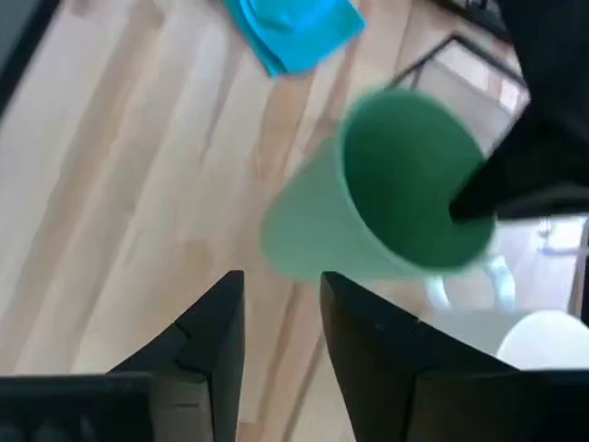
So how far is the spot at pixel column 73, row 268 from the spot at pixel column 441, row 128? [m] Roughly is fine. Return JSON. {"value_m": 0.32}
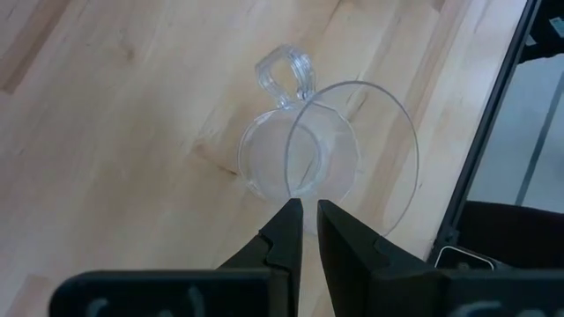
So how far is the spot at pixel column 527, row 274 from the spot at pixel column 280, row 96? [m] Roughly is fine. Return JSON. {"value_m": 0.19}
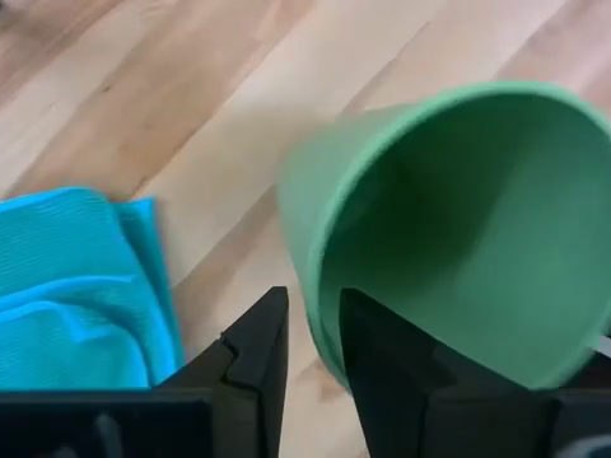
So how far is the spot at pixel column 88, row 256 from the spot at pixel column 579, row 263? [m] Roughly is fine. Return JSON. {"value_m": 0.22}
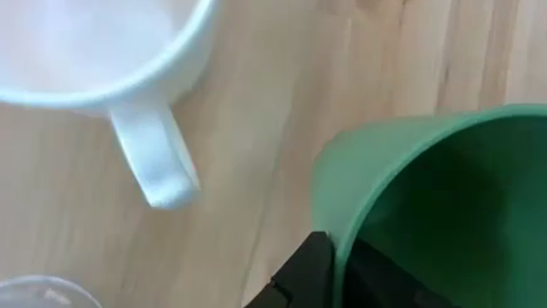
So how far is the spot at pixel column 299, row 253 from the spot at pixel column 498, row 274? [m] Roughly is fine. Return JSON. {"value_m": 0.10}
